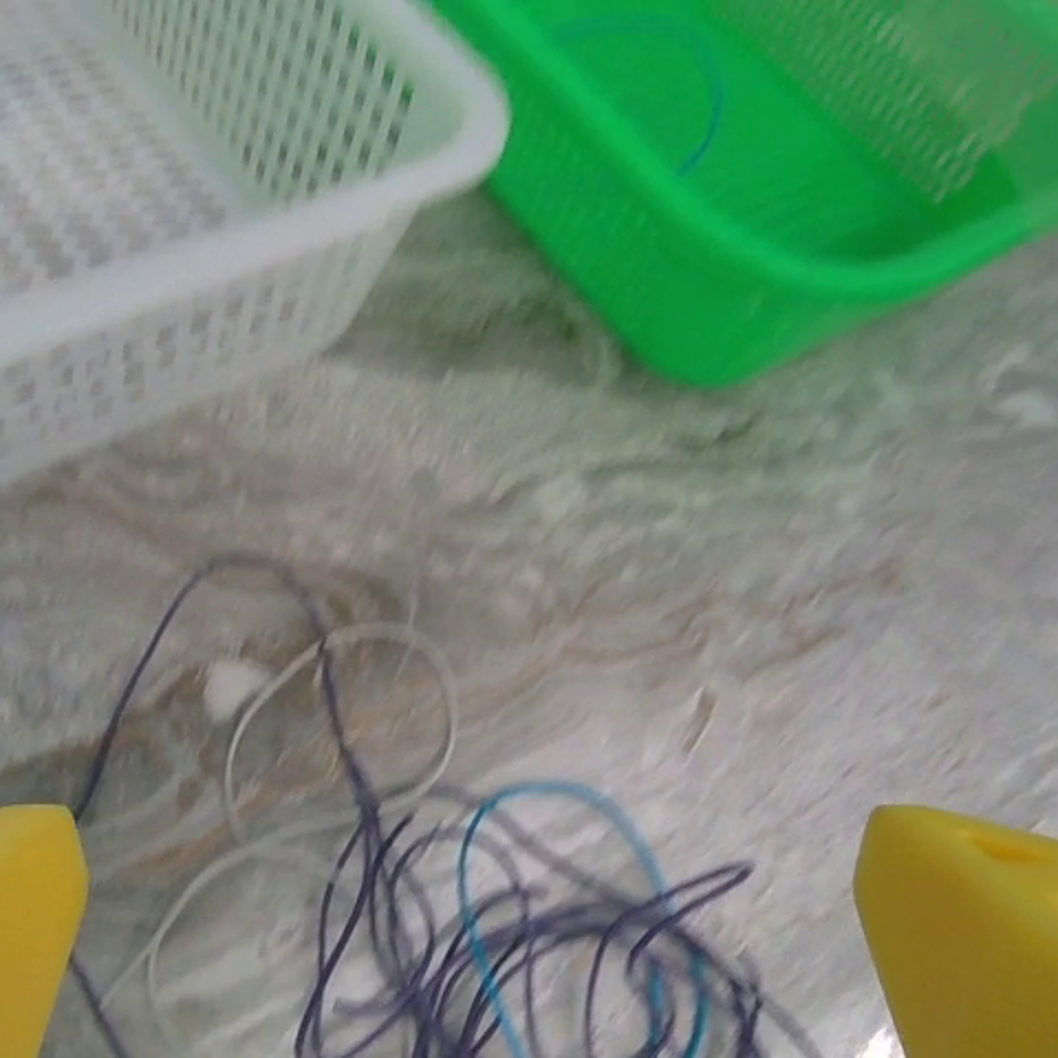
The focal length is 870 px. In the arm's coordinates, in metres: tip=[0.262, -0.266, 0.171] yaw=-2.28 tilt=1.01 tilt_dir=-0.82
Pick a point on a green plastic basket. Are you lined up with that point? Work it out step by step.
Green plastic basket: pixel (750, 175)
Where the gripper would land if it went straight down: (366, 974)
Offset right in the image ≈ 0.168 m
Offset up in the image ≈ 0.356 m
Image right, in the arm's axes = (cos(yaw), sin(yaw)) = (cos(-2.28), sin(-2.28)) = (-0.651, -0.759)
Image up, in the arm's axes = (-sin(yaw), cos(yaw)) = (0.759, -0.651)
Move = offset right × image right + offset up × image up = 0.168 × (-0.651, -0.759) + 0.356 × (0.759, -0.651) = (0.161, -0.359) m
Target = tip + move = (0.262, -0.266) + (0.161, -0.359) = (0.423, -0.625) m
Length of the move = √(0.161² + (-0.359)²) = 0.393 m
Lined up (within 0.02 m)? 0.393 ≥ 0.02, so no
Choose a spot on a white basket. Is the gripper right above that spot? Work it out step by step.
White basket: pixel (36, 221)
Where the gripper would land if it went straight down: (366, 974)
Offset right in the image ≈ -0.144 m
Offset up in the image ≈ 0.254 m
Image right, in the arm's axes = (cos(yaw), sin(yaw)) = (cos(-2.28), sin(-2.28)) = (-0.651, -0.759)
Image up, in the arm's axes = (-sin(yaw), cos(yaw)) = (0.759, -0.651)
Move = offset right × image right + offset up × image up = -0.144 × (-0.651, -0.759) + 0.254 × (0.759, -0.651) = (0.287, -0.056) m
Target = tip + move = (0.262, -0.266) + (0.287, -0.056) = (0.549, -0.322) m
Length of the move = √(0.287² + (-0.056)²) = 0.292 m
Lined up (within 0.02 m)? 0.292 ≥ 0.02, so no
